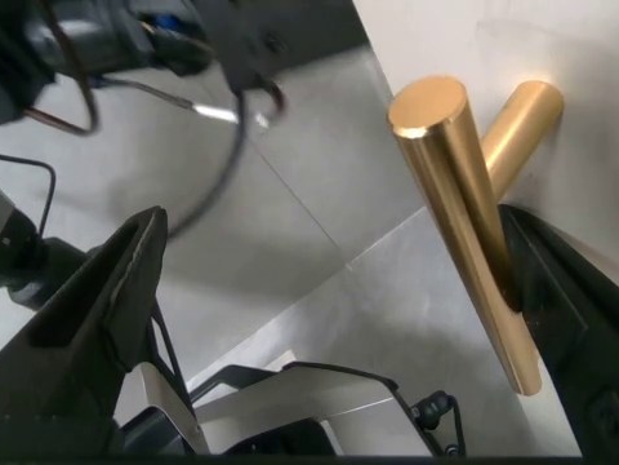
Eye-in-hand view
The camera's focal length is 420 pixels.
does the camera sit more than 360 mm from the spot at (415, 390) Yep
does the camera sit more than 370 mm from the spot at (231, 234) Yep
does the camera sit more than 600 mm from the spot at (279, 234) Yep
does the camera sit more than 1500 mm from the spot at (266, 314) Nope
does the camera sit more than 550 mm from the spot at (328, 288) Yep
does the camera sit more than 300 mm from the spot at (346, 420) Yep
